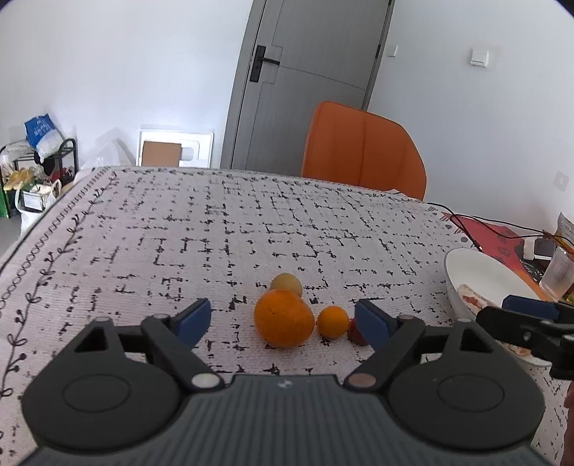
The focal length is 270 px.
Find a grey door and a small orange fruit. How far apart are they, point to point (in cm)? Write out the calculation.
Grey door: at (305, 72), depth ≈ 139.1 cm
Small orange fruit: at (333, 322), depth ≈ 18.8 cm
Gap across the image ≈ 107.9 cm
Depth gap = 139.1 − 18.8 = 120.3 cm
Total distance = √(gap across the image² + depth gap²) = √(107.9² + 120.3²) = 161.6 cm
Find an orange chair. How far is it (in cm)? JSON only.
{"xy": [362, 147], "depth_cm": 77.8}
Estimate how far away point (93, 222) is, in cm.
24.1
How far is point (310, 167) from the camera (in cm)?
65.2
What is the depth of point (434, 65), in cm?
99.2
